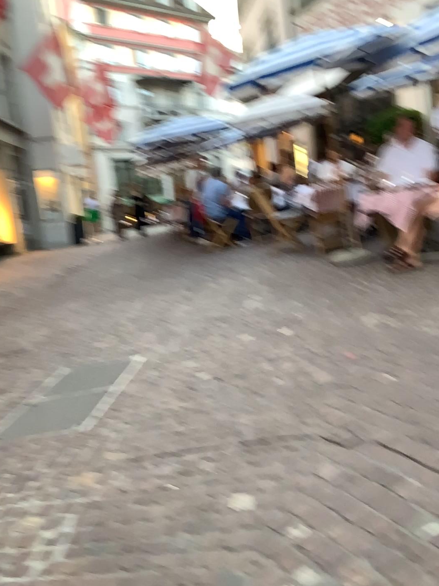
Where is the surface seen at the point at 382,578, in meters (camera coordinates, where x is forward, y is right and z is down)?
(2.04, 0.50, 0.87)

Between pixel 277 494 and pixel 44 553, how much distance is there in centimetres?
92

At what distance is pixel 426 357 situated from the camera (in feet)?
12.3

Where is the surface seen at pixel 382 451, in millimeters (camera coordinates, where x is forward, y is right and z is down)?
(2787, 684, 662)

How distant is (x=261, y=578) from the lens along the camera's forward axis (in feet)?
7.14

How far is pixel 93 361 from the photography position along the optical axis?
16.5 feet

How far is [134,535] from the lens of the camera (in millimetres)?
2577

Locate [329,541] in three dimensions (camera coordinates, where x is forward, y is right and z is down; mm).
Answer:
(2280, 376, 843)

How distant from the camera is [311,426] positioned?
317 cm

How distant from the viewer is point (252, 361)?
4328mm

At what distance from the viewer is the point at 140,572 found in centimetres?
234

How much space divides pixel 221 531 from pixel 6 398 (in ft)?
8.40

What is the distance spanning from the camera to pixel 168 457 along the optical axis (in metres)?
3.17

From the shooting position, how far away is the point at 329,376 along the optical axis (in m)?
3.78
